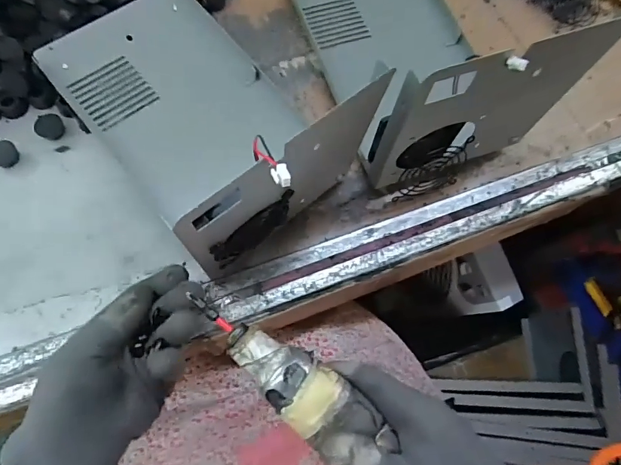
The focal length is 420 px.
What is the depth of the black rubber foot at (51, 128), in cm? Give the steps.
Endpoints: (33, 127), (65, 127)
Physical span ~ 3.1 cm
Span in the image = 65 - 33 = 32 px
Distance = focal length * physical span / span in the image = 420 * 3.1 / 32 = 40.7 cm
